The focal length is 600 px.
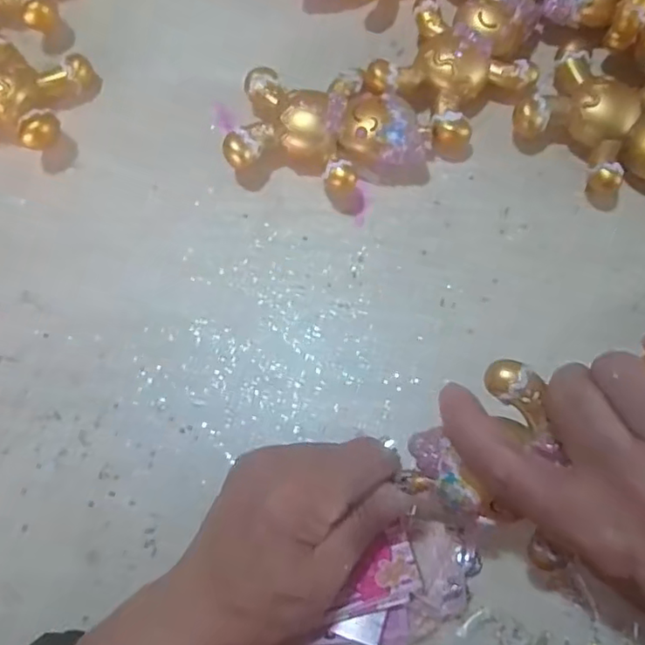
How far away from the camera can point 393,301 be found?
1.111ft

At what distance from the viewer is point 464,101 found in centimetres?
35.3

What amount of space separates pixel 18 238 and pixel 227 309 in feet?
0.453

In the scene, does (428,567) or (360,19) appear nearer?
(428,567)

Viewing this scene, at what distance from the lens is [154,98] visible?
388 millimetres

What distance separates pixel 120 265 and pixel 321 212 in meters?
0.122

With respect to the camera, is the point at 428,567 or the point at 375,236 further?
the point at 375,236

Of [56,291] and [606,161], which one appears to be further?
[56,291]

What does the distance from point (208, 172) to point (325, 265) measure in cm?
9.9

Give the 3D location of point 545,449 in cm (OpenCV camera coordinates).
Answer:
(8.9, 4.9, 23.4)

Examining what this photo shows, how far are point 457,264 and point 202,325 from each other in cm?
14.9

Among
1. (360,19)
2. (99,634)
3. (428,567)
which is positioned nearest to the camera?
(99,634)

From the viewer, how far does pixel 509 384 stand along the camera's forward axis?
23.9 cm

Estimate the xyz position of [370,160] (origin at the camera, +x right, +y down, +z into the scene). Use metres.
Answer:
(0.029, -0.097, 0.345)

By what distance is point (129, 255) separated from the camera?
36.3cm

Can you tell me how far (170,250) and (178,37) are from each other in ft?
0.502

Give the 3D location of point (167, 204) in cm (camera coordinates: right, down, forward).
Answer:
(-9.3, -7.4, 37.1)

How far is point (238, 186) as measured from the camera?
0.369m

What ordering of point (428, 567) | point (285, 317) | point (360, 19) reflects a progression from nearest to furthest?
point (428, 567), point (285, 317), point (360, 19)

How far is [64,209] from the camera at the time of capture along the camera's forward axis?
0.376 metres

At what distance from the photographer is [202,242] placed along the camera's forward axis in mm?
360

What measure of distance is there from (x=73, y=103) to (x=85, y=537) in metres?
0.260

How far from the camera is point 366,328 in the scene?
335 mm
